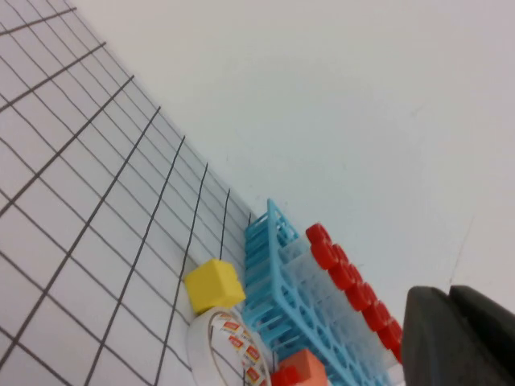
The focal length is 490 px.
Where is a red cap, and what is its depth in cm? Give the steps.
Position in the image: (376, 315)
Opposite edges: (371, 306), (383, 327)
Span in the image = √((383 - 371)² + (327 - 306)²) = 24 px
Actual span ≈ 2.5 cm
Depth = focal length · actual span / span in the image = 490 · 2.5 / 24 = 51.0 cm
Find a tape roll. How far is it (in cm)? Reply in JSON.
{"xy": [220, 319], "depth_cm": 43.2}
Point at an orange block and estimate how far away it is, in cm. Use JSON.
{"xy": [310, 367], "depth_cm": 48.1}
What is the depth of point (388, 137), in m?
0.64
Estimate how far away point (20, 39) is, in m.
0.42
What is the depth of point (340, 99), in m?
0.62
